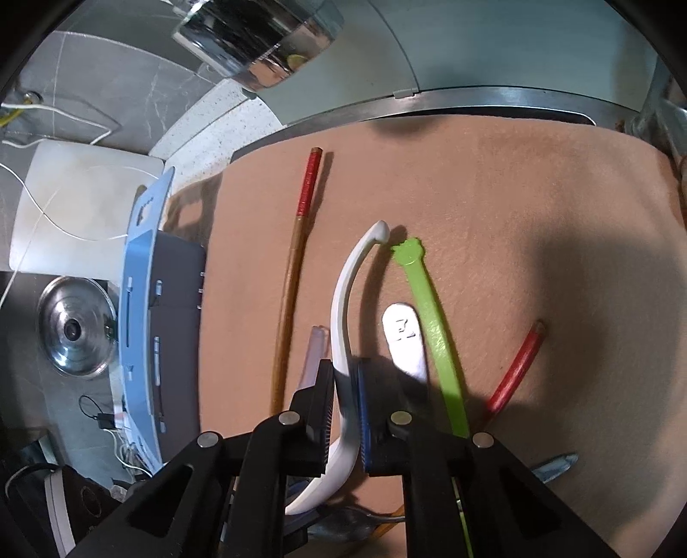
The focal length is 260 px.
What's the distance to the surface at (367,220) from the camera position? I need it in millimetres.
133

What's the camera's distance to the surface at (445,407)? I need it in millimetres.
106

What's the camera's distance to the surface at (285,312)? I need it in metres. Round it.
0.16

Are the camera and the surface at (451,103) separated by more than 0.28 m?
No.

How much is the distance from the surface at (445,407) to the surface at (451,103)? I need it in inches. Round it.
7

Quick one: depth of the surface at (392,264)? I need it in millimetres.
124

